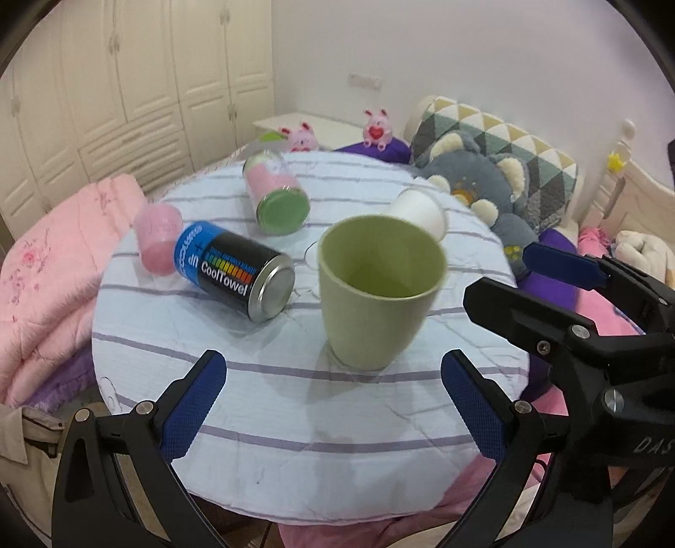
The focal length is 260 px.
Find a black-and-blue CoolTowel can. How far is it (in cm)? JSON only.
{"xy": [236, 269], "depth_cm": 19.5}
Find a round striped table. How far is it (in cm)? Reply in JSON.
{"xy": [295, 405], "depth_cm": 17.8}
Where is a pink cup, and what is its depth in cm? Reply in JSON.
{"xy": [156, 238], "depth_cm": 23.3}
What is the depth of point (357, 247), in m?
0.18
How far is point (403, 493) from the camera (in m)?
0.13
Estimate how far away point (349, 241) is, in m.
0.17
